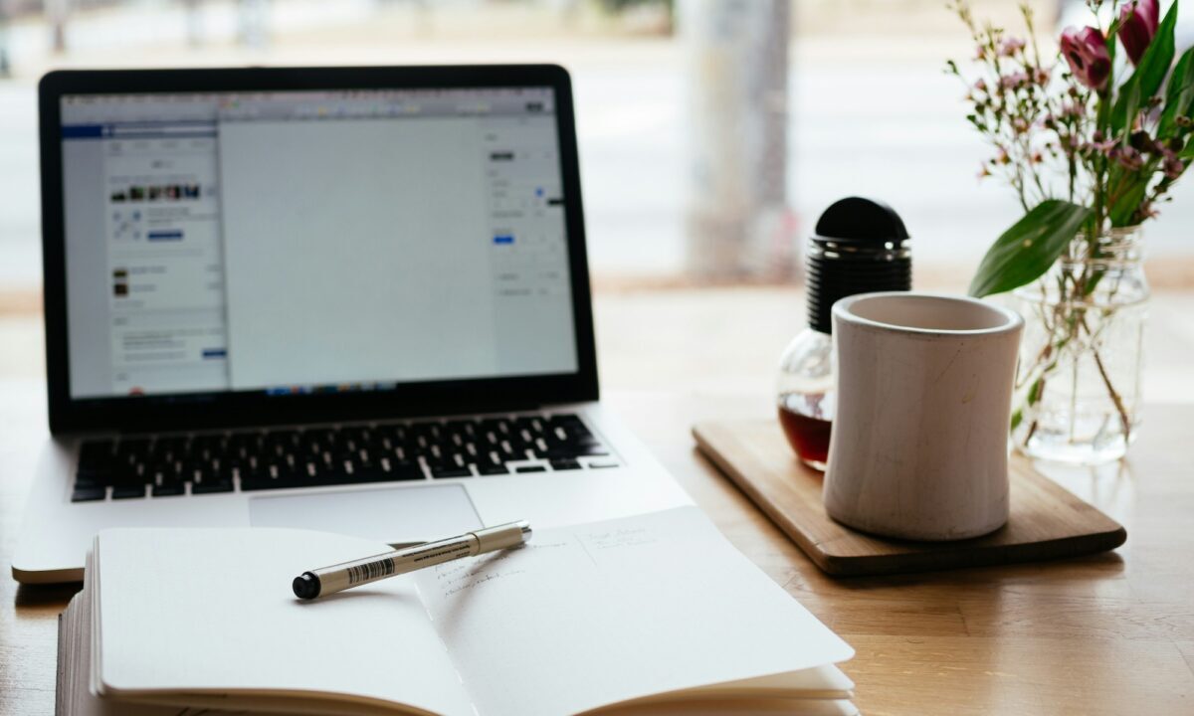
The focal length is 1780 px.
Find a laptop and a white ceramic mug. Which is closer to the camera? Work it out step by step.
Laptop: at (317, 309), depth: about 100.8 cm
White ceramic mug: at (921, 414), depth: about 82.5 cm
Compare the depths: 82.5 < 100.8
Closer: white ceramic mug
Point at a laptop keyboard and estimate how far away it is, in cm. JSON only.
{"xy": [333, 455], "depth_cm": 94.6}
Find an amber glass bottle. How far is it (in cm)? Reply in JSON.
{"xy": [835, 275], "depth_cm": 91.9}
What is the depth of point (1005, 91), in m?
0.925
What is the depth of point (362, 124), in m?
1.023
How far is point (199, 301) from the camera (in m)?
0.996
